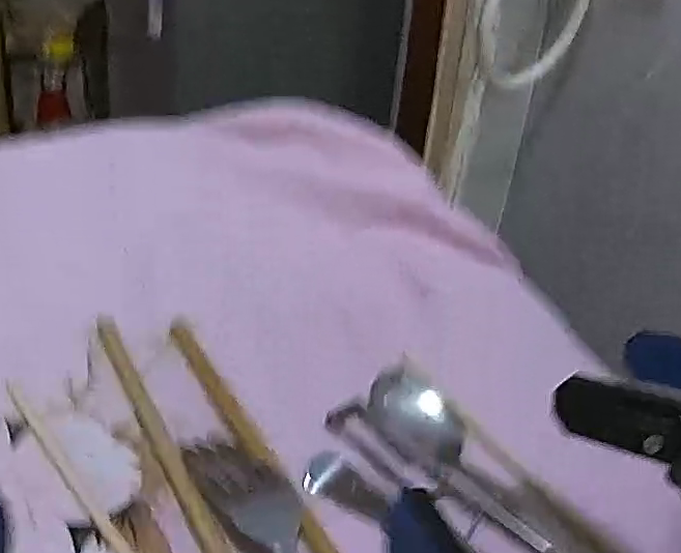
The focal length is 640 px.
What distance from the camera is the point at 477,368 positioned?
0.280 m

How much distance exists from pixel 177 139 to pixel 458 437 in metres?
0.276

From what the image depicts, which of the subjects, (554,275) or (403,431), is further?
(554,275)

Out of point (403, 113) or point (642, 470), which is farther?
point (403, 113)

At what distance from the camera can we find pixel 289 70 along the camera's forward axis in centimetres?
118.2

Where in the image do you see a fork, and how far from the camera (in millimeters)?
(262,503), 198 millimeters

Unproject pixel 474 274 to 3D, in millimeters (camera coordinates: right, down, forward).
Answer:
(73, -2, 342)

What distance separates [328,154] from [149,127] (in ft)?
0.410

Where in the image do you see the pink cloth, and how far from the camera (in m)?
(24, 255), 0.296 m

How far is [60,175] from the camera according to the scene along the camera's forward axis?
36.6 centimetres

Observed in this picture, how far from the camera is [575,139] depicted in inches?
35.64

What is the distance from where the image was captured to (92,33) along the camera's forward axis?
1508 mm

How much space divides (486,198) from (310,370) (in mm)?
855

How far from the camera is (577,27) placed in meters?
0.810

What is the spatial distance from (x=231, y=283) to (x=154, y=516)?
0.137m

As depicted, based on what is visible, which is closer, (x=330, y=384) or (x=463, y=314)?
(x=330, y=384)

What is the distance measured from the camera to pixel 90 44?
153.5 cm

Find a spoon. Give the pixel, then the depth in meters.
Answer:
(418,410), 0.251 meters

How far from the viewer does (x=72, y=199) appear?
0.344 m

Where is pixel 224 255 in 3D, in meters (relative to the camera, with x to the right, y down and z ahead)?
(-0.059, -0.011, 0.324)
